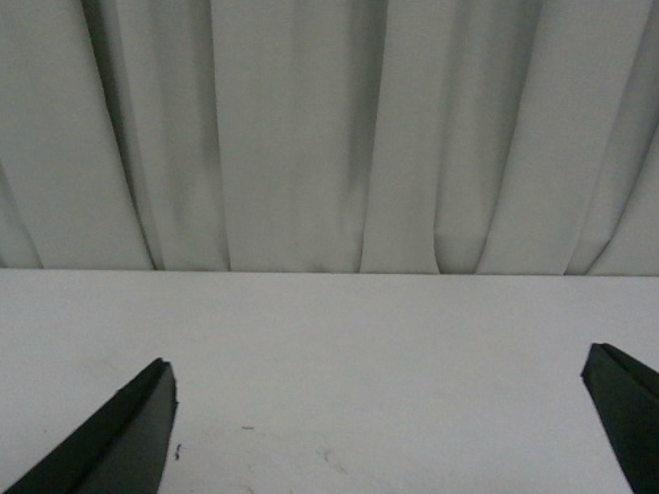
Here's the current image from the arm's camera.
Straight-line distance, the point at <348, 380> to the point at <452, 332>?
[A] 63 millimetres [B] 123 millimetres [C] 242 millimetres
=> B
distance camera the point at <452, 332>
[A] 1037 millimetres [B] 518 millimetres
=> B
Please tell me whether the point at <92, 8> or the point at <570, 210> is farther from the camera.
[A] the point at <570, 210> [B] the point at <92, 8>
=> A
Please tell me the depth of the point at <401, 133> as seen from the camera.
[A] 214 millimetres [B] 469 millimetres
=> B
